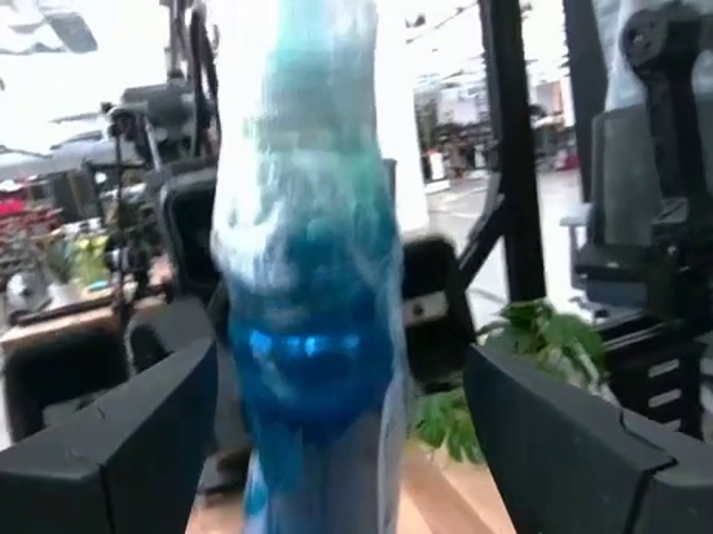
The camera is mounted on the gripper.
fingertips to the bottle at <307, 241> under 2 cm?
nope

